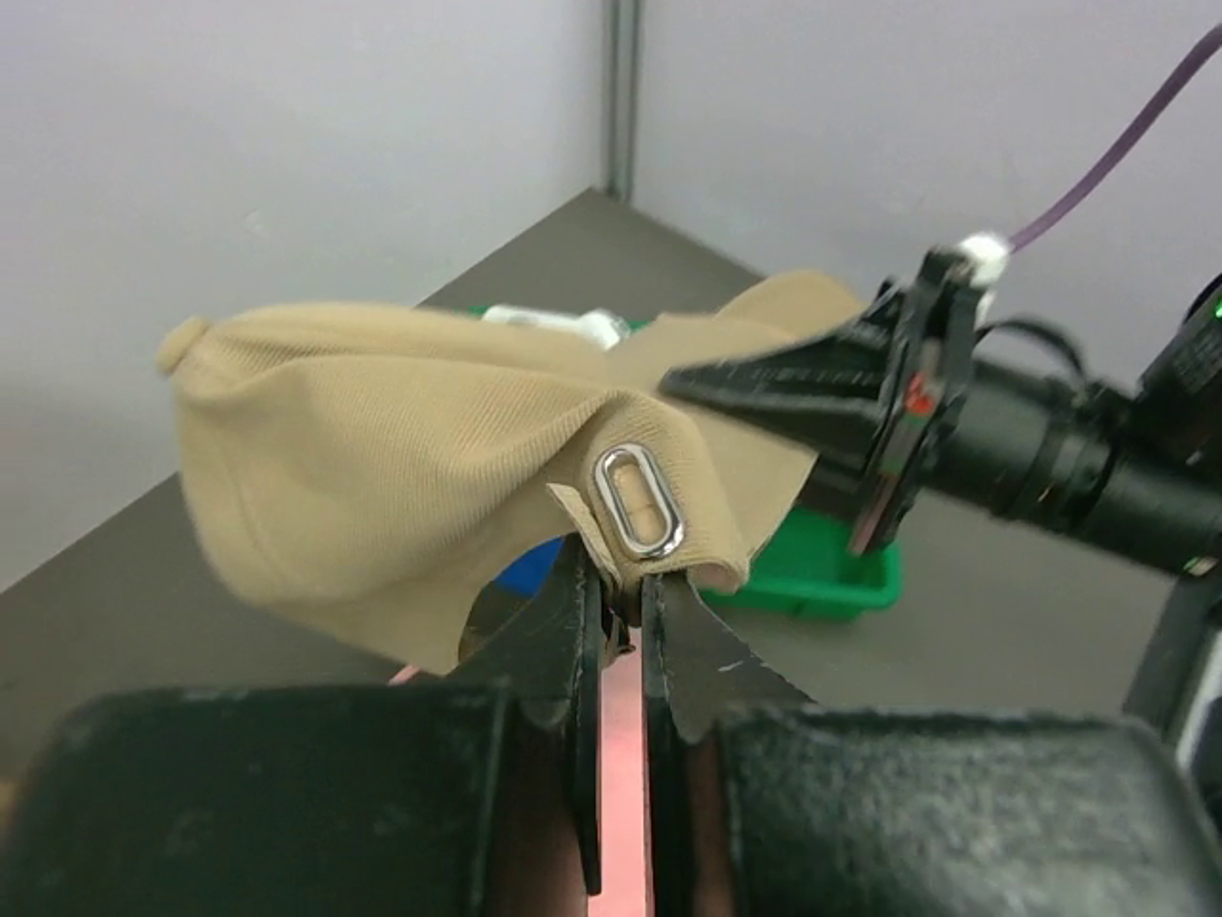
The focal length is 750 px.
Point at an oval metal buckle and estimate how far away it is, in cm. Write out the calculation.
Pixel: (631, 453)
Edge pixels: (614, 448), (664, 556)
Size in the image = sqrt((664 - 614)^2 + (556 - 448)^2) = 119 px
True size: about 2.0 cm
Distance from the camera = focal length * true size / size in the image = 750 * 2.0 / 119 = 12.6 cm
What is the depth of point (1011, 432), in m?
0.266
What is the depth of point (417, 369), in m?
0.161
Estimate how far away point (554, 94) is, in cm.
76.0
